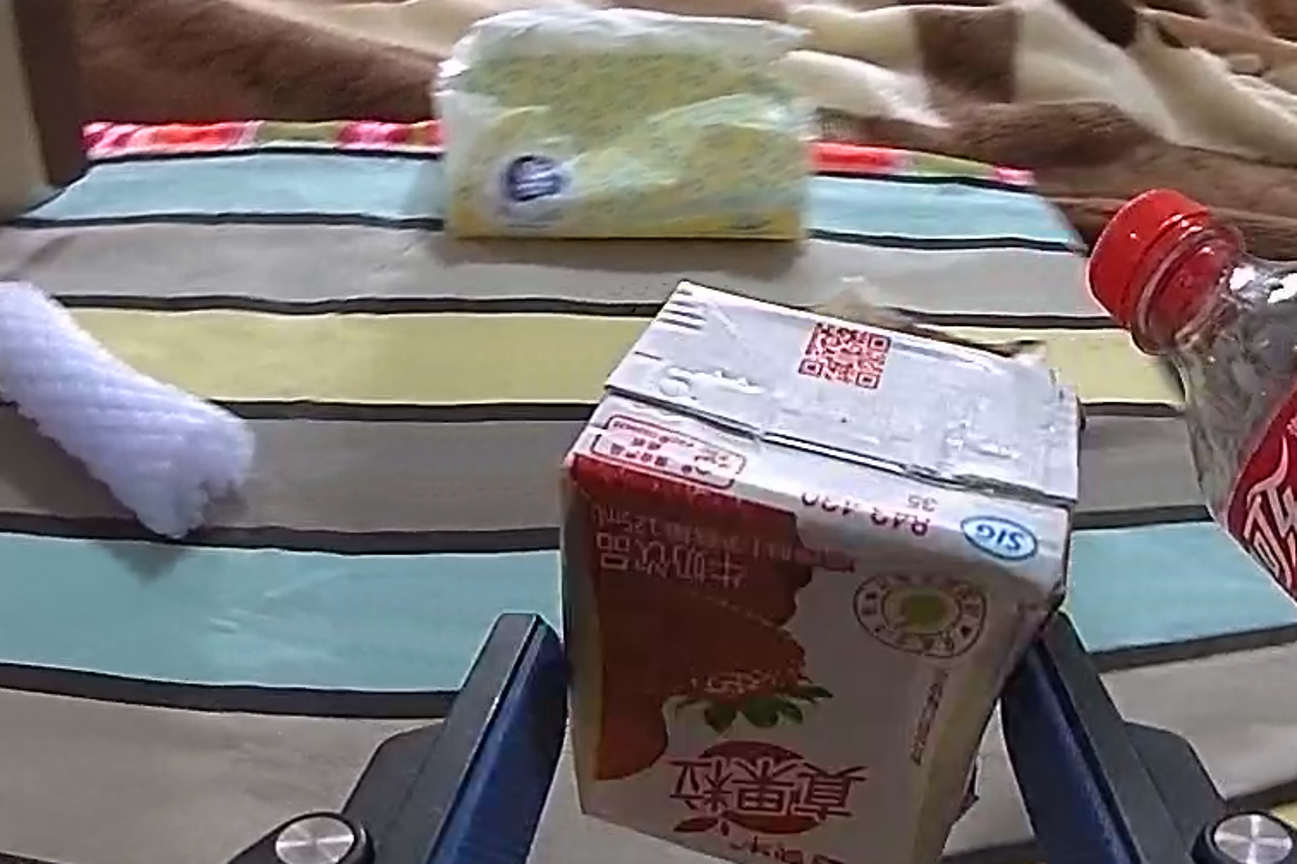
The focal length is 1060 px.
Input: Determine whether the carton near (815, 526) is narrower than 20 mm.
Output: No
